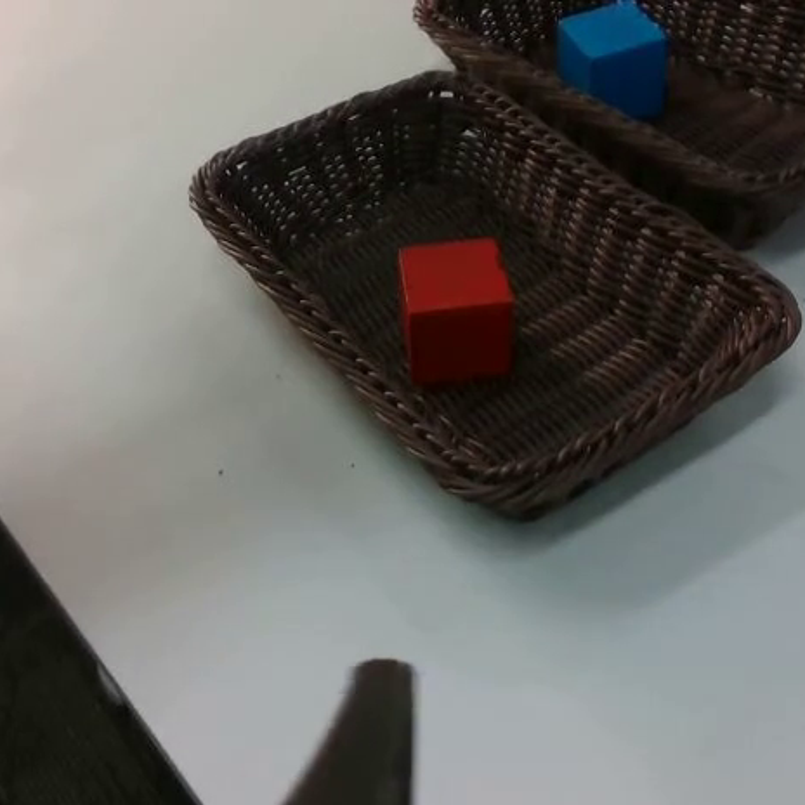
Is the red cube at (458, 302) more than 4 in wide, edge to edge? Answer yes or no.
No
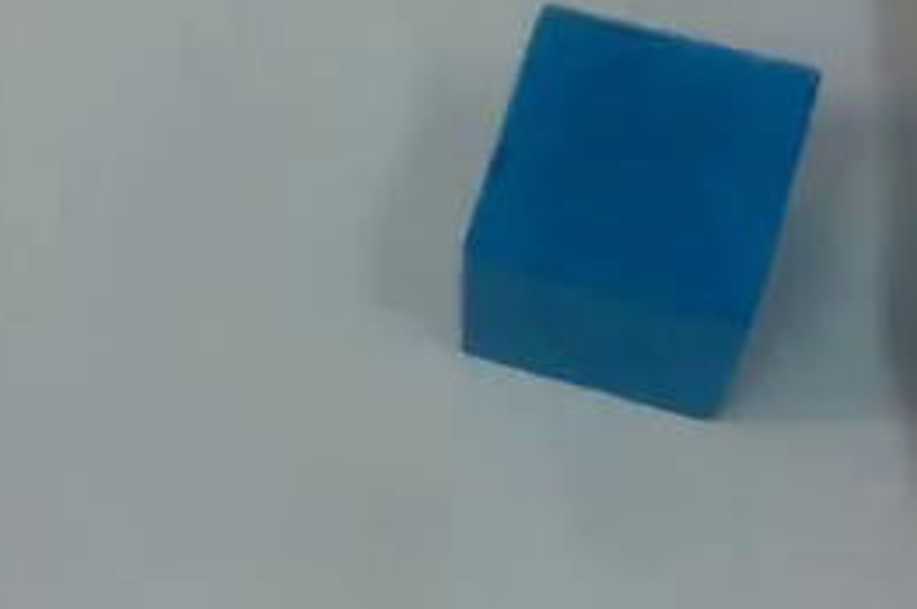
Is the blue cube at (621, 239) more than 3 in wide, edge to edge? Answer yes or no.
No
